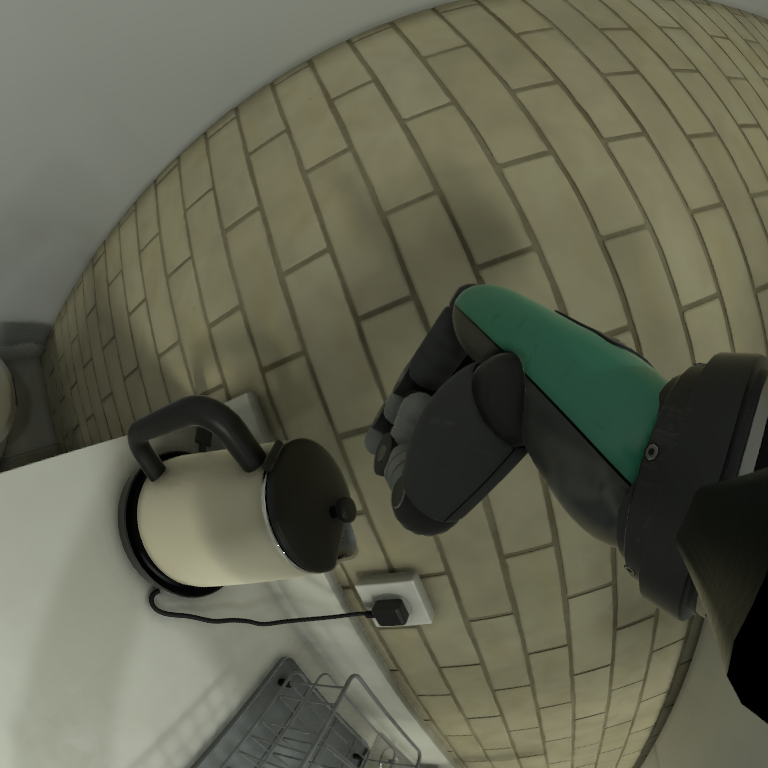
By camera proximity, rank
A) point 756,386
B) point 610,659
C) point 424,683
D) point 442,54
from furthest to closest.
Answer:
point 424,683 > point 610,659 > point 442,54 > point 756,386

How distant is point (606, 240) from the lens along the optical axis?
26.7cm

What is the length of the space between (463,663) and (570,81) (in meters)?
0.827

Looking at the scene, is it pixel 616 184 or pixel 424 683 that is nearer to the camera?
pixel 616 184

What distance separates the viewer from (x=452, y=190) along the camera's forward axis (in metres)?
0.308

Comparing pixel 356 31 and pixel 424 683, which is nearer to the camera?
pixel 356 31

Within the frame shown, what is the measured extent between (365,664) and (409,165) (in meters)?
0.712

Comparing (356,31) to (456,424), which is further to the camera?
(356,31)

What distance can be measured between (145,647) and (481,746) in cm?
75.2

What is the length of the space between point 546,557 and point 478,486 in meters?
0.327

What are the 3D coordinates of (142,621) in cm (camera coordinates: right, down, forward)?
(-25.9, 25.4, 22.2)

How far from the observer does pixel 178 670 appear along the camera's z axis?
0.222 metres

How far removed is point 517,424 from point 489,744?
2.861 ft

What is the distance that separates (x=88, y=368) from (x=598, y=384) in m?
0.898

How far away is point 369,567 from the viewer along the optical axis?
395 mm

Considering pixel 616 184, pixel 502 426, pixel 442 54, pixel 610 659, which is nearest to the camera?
pixel 502 426

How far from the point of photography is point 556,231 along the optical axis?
11.14 inches

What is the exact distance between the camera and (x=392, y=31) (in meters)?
0.285

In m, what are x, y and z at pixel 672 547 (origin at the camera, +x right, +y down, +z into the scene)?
(0.052, 0.029, 0.038)

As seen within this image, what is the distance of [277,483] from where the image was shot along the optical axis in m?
0.225

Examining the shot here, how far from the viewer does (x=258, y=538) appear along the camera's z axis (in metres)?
0.213

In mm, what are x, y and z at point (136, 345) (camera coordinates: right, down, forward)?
(-450, -70, 484)

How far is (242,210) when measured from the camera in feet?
1.261
